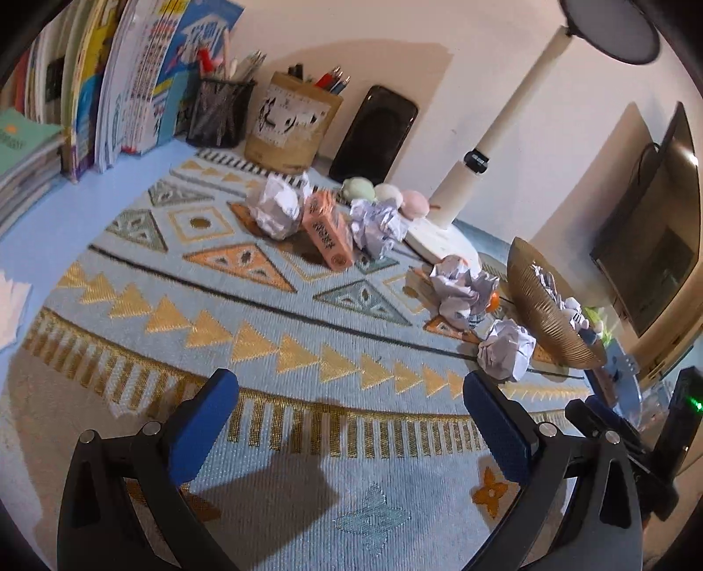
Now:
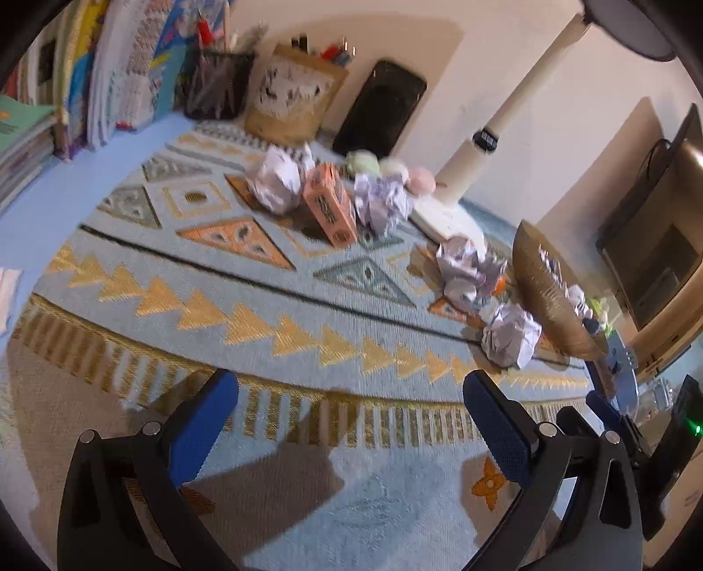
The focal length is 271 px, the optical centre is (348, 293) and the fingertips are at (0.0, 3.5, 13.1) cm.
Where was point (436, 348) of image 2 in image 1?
[433, 364]
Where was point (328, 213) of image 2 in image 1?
[326, 238]
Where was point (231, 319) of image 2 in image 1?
[236, 338]
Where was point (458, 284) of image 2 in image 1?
[453, 302]
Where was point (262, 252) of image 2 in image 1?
[264, 275]
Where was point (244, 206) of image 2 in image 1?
[246, 232]
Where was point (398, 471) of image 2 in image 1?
[398, 481]
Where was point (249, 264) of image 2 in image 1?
[252, 286]
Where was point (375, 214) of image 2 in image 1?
[371, 237]
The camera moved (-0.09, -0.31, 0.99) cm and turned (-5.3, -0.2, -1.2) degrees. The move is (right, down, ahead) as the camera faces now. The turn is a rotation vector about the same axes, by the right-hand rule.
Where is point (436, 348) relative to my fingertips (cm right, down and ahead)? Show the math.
In image 1: (433, 364)
Lens distortion: small
Corrected for the turn = (433, 364) rotated by (5.3, 0.2, 1.2) degrees = (431, 340)
Parallax in y = 340 - 348 = -8 px, too small to triangulate
Depth by eye ~ 19.7 cm
Right of the camera ~ 6.8 cm
Down from the camera ~ 4.3 cm
From the fingertips = (right, down, depth) - fingertips = (6.8, 4.3, 19.7) - (0.0, 3.5, 13.1) = (6.8, 0.8, 6.6) cm
If I closed now, would that point be between the fingertips? no
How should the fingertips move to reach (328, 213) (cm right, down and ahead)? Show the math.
In image 1: (326, 238)
Lens distortion: small
Corrected for the turn = (326, 238) rotated by (5.3, 0.2, 1.2) degrees = (328, 211)
Parallax in y = 211 - 213 = -2 px, too small to triangulate
Depth by eye ~ 18.6 cm
Right of the camera = (x - centre x) * depth / focal length = (328 - 348) * 18.6 / 271 = -1.4 cm
Down from the camera = (y - centre y) * depth / focal length = (213 - 293) * 18.6 / 271 = -5.5 cm
From the fingertips = (right, down, depth) - fingertips = (-1.4, -5.5, 18.6) - (0.0, 3.5, 13.1) = (-1.4, -9.0, 5.5) cm
If I closed now, would that point be between the fingertips? no
